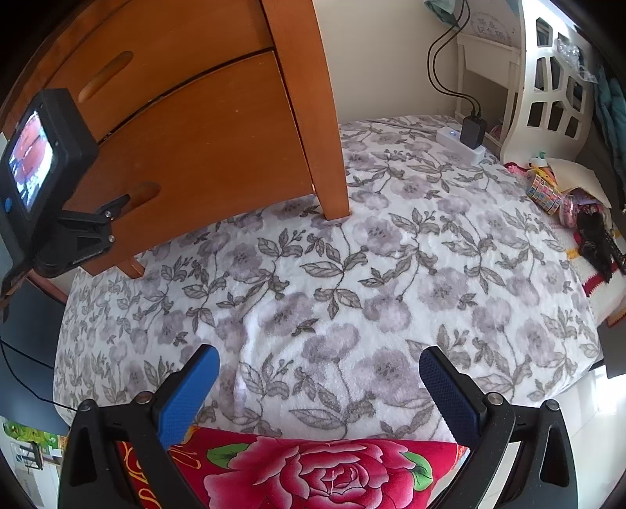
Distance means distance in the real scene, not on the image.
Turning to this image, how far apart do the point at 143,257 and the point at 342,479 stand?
0.555 meters

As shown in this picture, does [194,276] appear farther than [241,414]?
Yes

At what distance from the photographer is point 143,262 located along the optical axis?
1.409 ft

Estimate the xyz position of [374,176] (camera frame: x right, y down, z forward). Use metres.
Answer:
(0.106, -0.183, 0.410)

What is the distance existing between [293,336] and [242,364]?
0.251 feet

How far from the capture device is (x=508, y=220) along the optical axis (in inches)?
12.22

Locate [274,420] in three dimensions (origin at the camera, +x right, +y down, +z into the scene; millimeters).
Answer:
(-51, 172, 243)

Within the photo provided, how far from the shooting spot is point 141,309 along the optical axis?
0.364 m

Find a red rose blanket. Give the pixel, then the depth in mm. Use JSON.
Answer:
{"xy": [333, 473], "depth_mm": 123}

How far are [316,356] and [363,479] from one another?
167mm

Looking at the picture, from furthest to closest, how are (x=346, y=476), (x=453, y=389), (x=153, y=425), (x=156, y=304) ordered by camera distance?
(x=156, y=304) → (x=346, y=476) → (x=453, y=389) → (x=153, y=425)

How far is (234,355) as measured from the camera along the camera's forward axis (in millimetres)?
293

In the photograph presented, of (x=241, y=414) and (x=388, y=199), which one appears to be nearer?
(x=241, y=414)

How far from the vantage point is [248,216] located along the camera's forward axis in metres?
0.420

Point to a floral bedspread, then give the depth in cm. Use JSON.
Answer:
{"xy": [391, 255], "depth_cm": 32.3}

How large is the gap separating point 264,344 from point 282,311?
5.1cm

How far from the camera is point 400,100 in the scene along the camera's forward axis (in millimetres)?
503

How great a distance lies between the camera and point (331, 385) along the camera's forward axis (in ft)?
0.835

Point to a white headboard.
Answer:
(548,98)

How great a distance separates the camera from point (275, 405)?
25.3 cm

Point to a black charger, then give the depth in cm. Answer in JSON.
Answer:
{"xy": [474, 131], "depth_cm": 34.1}
